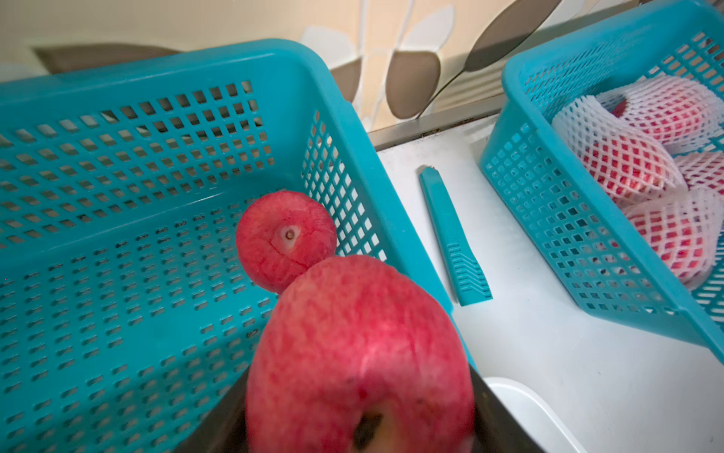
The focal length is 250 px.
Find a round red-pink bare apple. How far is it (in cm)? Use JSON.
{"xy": [361, 352], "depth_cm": 6.1}
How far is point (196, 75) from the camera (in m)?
0.157
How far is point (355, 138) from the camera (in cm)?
15.7
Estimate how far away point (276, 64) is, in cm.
17.1
